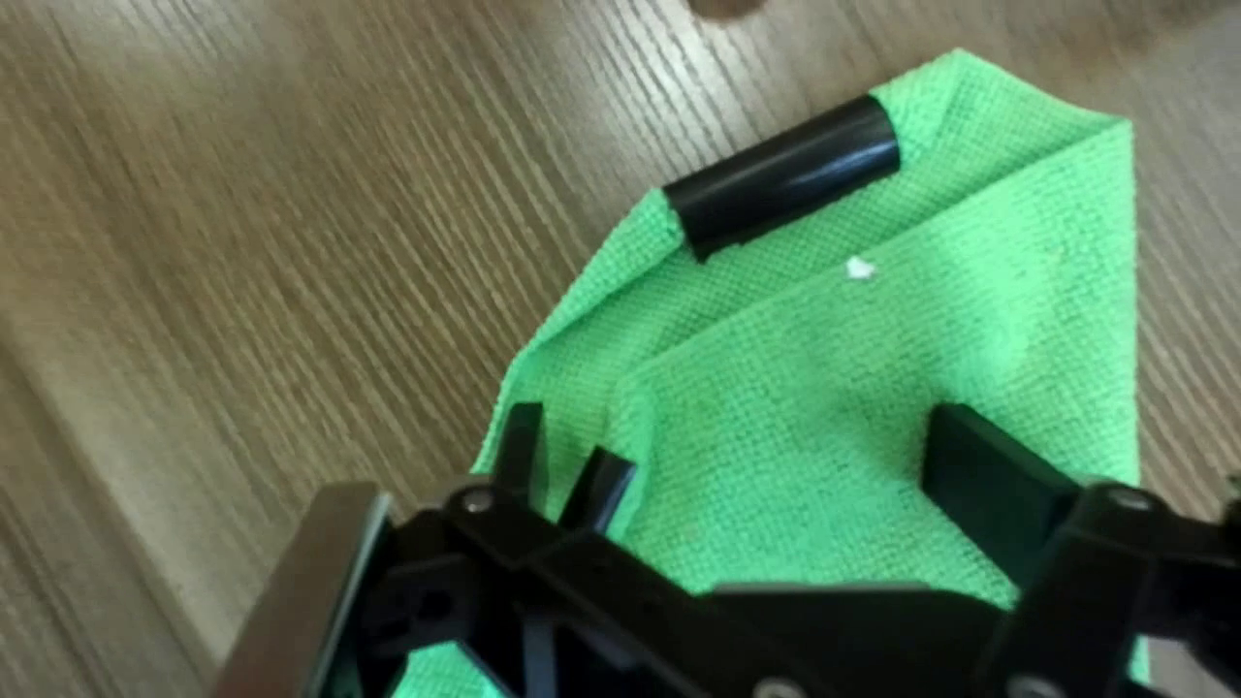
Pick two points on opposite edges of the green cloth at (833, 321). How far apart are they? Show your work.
Actual span ≈ 12.6 cm
Edge pixels: (555, 311), (1134, 332)
Span in pixels = sqrt((1134 - 555)^2 + (332 - 311)^2) = 579 px
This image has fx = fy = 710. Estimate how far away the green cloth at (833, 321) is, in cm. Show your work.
Depth = focal length * actual span / span in pixels = 710 * 12.6 / 579 = 15.5 cm
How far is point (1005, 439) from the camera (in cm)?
13.9
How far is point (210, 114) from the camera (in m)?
0.17
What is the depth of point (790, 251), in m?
0.16
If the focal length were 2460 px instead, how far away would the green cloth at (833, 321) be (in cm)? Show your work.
Depth = focal length * actual span / span in pixels = 2460 * 12.6 / 579 = 53.5 cm
